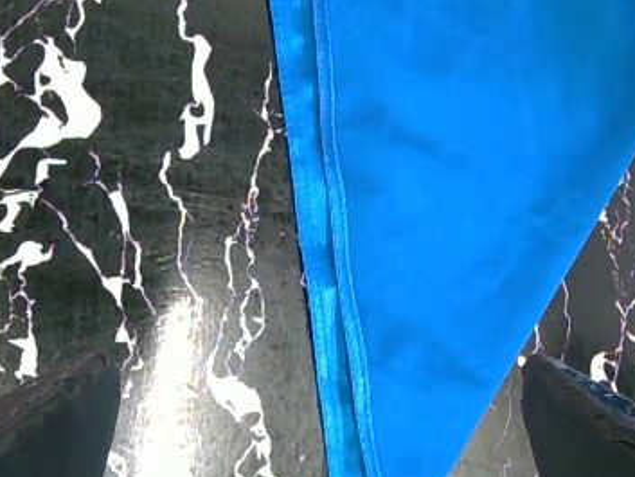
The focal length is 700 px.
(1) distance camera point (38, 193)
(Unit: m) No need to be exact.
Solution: 0.28 m
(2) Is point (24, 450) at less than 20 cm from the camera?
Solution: Yes
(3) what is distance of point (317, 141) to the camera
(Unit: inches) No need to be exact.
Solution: 13 in
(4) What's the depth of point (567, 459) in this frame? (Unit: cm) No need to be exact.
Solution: 12 cm
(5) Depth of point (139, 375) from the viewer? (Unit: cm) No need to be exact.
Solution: 29 cm
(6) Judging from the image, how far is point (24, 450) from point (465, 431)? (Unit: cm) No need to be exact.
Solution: 28 cm
